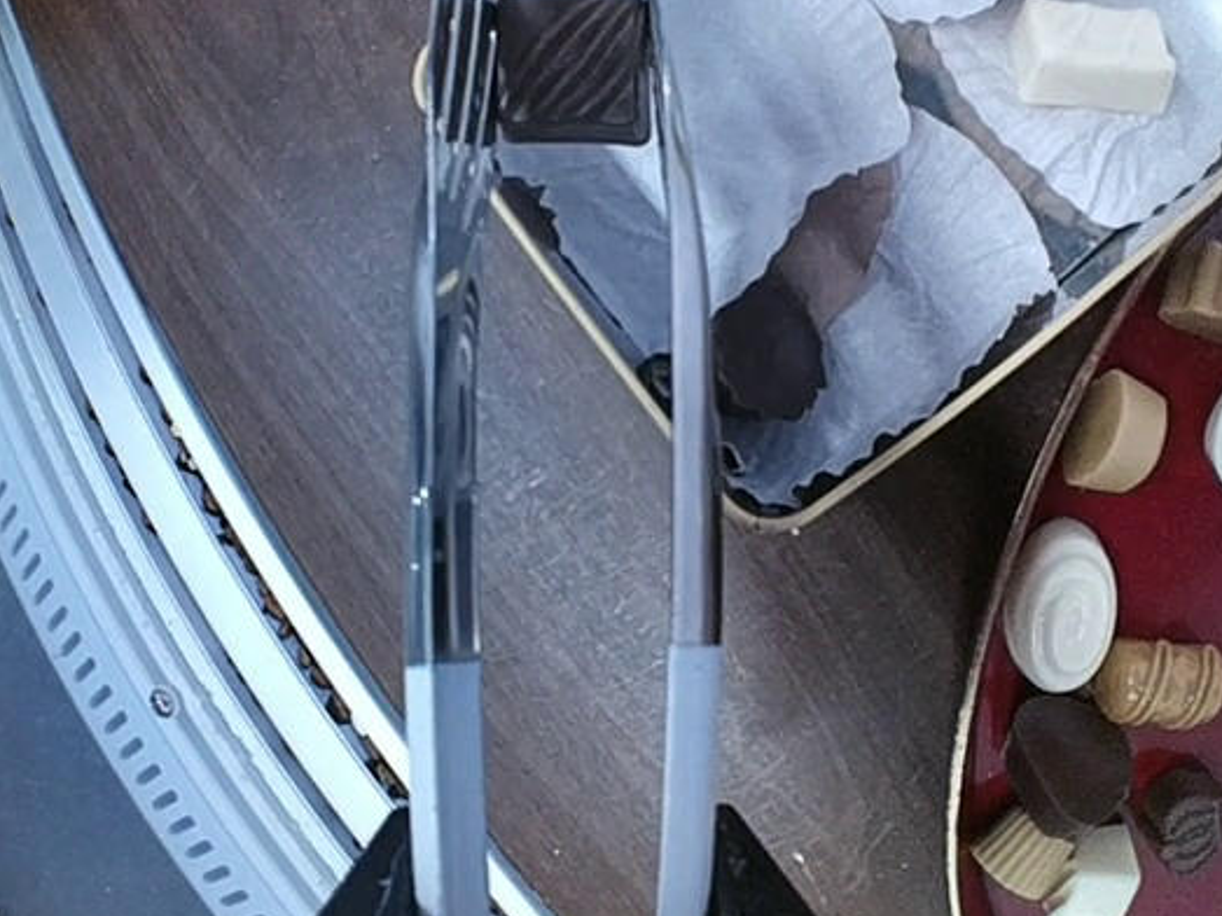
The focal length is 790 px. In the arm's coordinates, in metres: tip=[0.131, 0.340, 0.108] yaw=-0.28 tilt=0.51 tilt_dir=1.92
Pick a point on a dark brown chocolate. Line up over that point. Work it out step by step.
Dark brown chocolate: at (1066, 751)
Going straight down, the gripper lands at: (563, 841)
Gap right in the picture ~ 0.090 m
Gap up in the picture ~ -0.021 m (measured in the arm's xy plane; from this camera angle, the point appears above the landing spot)
Picture right, in the arm's axes = (cos(yaw), sin(yaw)) = (cos(-0.28), sin(-0.28)) = (0.961, -0.276)
Picture up, in the arm's axes = (-sin(yaw), cos(yaw)) = (0.276, 0.961)
Move = gap right * picture right + gap up * picture up = 0.090 * (0.961, -0.276) + (-0.021) * (0.276, 0.961) = (0.081, -0.045) m
Target = tip + move = (0.131, 0.340) + (0.081, -0.045) = (0.212, 0.295) m
Distance to move = sqrt(0.081**2 + (-0.045)**2) = 0.093 m
Already lined up (within 0.02 m)? 0.093 >= 0.02, so no
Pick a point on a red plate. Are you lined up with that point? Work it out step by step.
Red plate: at (1197, 550)
Going straight down, the gripper lands at: (563, 841)
Gap right in the picture ~ 0.126 m
Gap up in the picture ~ 0.021 m
Picture right, in the arm's axes = (cos(yaw), sin(yaw)) = (cos(-0.28), sin(-0.28)) = (0.961, -0.276)
Picture up, in the arm's axes = (-sin(yaw), cos(yaw)) = (0.276, 0.961)
Move = gap right * picture right + gap up * picture up = 0.126 * (0.961, -0.276) + 0.021 * (0.276, 0.961) = (0.127, -0.015) m
Target = tip + move = (0.131, 0.340) + (0.127, -0.015) = (0.258, 0.325) m
Distance to move = sqrt(0.127**2 + (-0.015)**2) = 0.128 m
Lined up (within 0.02 m)? 0.128 >= 0.02, so no
